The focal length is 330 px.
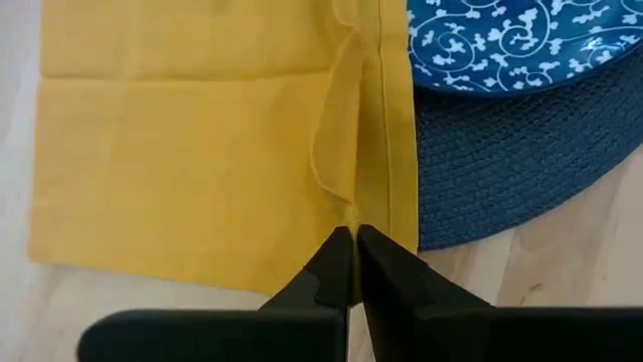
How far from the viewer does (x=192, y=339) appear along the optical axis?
0.113 feet

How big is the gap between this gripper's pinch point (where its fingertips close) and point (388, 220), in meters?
0.063

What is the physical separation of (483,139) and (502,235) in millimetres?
52

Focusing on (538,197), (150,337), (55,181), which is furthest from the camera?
(55,181)

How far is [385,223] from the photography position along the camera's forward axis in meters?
0.168

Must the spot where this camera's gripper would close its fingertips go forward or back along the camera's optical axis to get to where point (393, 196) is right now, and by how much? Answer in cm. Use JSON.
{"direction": "forward", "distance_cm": 5.7}

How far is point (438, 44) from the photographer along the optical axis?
169mm

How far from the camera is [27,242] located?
0.192m

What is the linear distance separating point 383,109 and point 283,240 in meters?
0.087

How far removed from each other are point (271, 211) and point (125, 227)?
8.8 cm

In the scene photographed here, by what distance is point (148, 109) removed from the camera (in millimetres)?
189

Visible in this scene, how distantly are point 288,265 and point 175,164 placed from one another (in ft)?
0.286

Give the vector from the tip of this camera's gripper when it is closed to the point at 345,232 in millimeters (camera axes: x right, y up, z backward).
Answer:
(-4, 5, 13)

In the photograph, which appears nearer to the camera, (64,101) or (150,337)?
(150,337)

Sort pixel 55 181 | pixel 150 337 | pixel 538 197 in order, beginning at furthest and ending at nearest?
pixel 55 181 → pixel 538 197 → pixel 150 337

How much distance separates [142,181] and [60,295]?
0.084 meters

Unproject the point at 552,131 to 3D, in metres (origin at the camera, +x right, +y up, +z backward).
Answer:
(0.121, 0.028, -0.171)

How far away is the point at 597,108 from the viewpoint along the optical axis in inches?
6.65

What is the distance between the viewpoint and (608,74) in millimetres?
169

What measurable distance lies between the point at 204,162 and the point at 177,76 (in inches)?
2.10

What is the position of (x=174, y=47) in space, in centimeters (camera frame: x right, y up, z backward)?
(-8.8, 8.0, -18.9)

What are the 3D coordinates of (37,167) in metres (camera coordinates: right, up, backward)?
(-0.174, 0.010, -0.195)

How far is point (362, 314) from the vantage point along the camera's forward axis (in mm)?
177

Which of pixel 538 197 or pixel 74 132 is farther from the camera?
pixel 74 132

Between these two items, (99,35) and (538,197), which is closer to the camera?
(538,197)

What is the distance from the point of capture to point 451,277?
0.568 feet

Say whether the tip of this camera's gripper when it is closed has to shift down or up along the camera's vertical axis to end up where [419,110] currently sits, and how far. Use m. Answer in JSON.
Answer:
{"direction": "up", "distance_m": 0.059}
